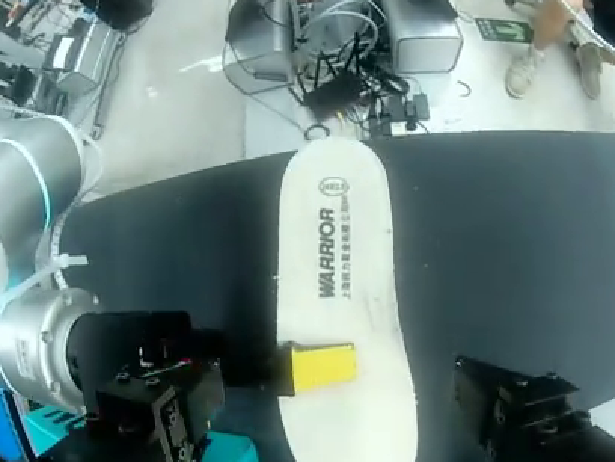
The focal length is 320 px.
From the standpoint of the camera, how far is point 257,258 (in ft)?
1.25

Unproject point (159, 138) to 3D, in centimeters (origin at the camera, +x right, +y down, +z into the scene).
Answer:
(-67.4, -42.2, 128.9)

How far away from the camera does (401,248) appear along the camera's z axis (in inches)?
13.63

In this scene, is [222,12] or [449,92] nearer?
[449,92]

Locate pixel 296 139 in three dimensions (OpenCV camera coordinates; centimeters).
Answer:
(-4.2, -31.5, 107.3)

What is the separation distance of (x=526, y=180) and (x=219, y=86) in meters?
1.26

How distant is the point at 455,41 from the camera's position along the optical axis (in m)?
0.79

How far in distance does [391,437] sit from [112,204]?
502 mm

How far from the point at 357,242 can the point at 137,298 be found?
384mm

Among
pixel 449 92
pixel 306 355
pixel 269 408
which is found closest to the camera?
pixel 306 355

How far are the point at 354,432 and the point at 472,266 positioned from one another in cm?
24.1

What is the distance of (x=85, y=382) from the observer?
0.15 meters

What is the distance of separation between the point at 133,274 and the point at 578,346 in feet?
2.08

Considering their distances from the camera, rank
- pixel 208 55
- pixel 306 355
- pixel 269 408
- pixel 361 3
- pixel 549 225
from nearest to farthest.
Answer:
pixel 306 355
pixel 549 225
pixel 269 408
pixel 361 3
pixel 208 55

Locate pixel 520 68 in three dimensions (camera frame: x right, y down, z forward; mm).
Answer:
(834, -671, 945)

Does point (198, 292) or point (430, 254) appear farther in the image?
point (198, 292)

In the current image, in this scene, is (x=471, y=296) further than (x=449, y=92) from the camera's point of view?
No

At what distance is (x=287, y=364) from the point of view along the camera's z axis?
0.15 meters

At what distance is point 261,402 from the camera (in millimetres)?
365

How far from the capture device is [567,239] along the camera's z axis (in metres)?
0.30

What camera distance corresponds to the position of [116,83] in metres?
1.43

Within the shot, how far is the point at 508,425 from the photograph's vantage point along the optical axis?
5.6 centimetres

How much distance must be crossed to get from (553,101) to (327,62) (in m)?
0.96
